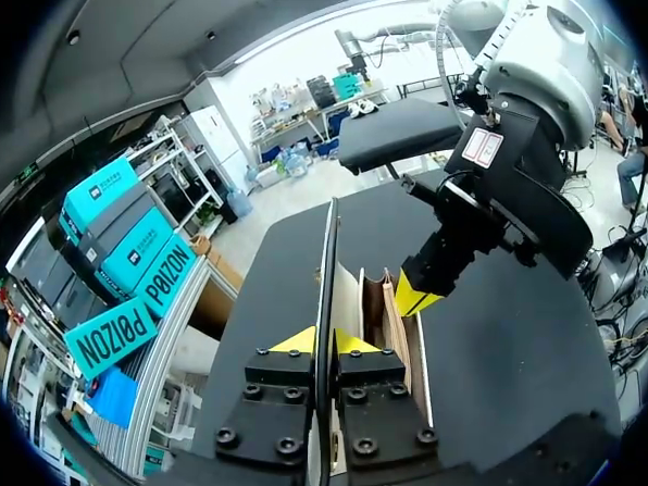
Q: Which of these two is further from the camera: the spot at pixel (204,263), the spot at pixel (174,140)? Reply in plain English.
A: The spot at pixel (174,140) is farther.
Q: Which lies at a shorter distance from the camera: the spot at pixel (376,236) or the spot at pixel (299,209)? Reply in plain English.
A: The spot at pixel (376,236) is nearer.
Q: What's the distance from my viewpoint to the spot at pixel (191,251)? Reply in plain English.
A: Close to 35.6 inches.
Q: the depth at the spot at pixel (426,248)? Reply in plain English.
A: It's about 6.2 inches away.
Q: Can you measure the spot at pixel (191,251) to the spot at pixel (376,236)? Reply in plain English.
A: Roughly 32.2 inches.
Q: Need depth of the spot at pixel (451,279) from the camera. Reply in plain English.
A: That's 6.5 inches.
